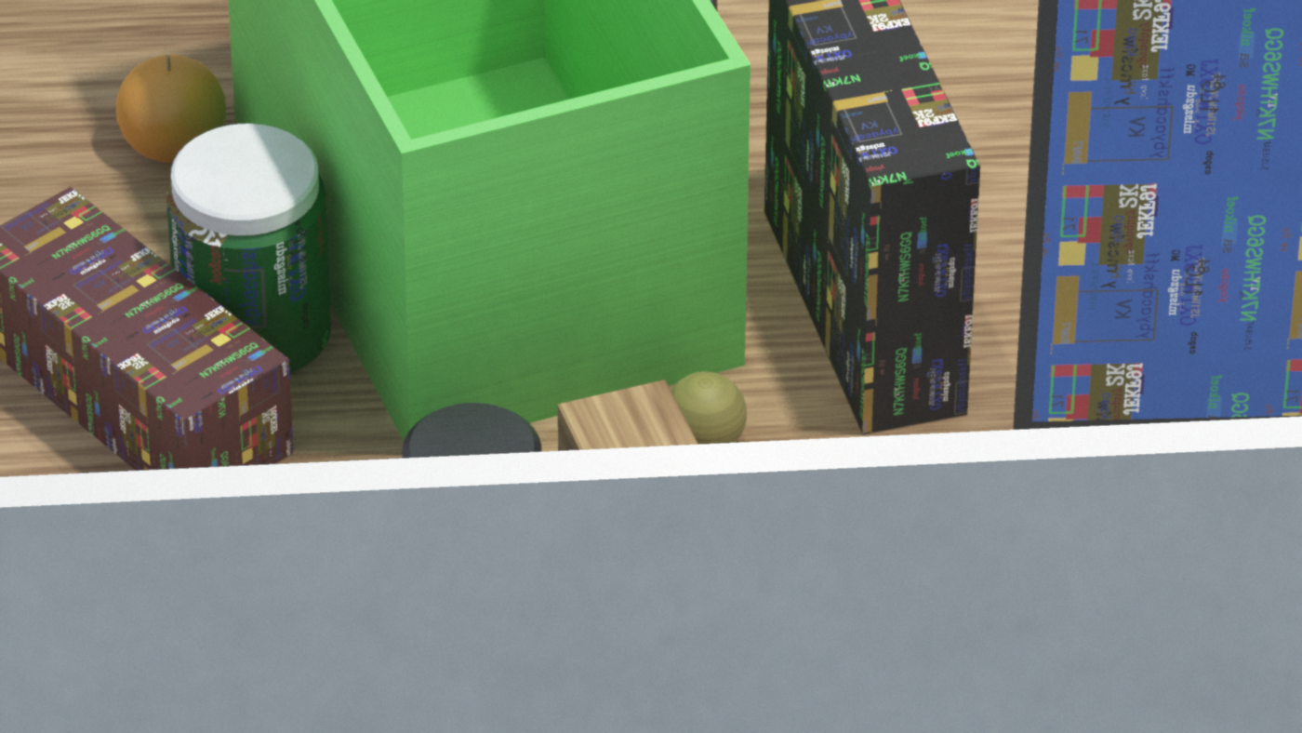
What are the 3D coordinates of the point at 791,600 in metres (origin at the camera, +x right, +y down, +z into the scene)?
(0.067, 0.111, 2.898)

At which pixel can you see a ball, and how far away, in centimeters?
(711, 407), 336.6 centimeters

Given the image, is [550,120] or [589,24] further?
[589,24]

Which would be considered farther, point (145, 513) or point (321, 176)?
point (321, 176)

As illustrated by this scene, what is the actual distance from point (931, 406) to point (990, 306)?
0.343 ft

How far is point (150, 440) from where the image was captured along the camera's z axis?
11.007 ft

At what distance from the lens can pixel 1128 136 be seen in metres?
3.128

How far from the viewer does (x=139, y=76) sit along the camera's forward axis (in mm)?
3551

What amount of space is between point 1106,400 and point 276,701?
0.554m

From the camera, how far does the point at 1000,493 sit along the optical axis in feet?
9.383

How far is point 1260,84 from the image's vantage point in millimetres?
3108

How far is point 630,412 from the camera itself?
330.4 cm

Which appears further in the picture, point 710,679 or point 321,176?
point 321,176

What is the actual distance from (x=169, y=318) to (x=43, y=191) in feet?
0.725

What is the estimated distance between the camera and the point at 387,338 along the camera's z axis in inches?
133.12

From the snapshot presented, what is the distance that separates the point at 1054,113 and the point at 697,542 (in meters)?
0.373

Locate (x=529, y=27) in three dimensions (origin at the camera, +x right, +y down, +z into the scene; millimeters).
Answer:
(-72, -201, 3628)

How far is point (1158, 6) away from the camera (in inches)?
120.90
